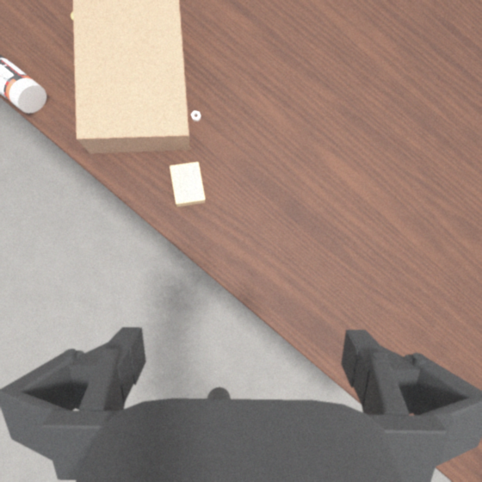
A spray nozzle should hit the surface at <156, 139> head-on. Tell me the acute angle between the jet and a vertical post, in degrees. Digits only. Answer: 88
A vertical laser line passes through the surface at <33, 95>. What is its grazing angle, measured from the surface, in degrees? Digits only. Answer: 0
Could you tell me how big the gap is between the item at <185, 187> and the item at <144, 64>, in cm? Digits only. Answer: 2.9
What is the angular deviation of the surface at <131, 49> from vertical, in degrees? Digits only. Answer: 90
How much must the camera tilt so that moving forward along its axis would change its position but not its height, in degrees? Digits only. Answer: 80
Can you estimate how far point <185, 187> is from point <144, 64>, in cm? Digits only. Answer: 18.7
